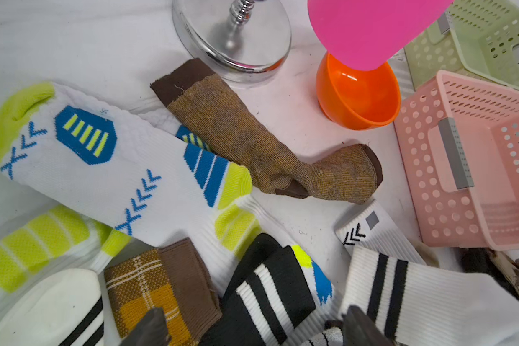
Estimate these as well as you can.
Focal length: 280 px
1. Which way would a fan aimed from the brown sock located at 193,91 at the white sock located at 444,311 push the air, left or right as seen by the camera?
Right
2. Turn the picture a full 360 degrees. Is the white sock located at 444,311 now to the left or right of the brown sock located at 193,91?
Right
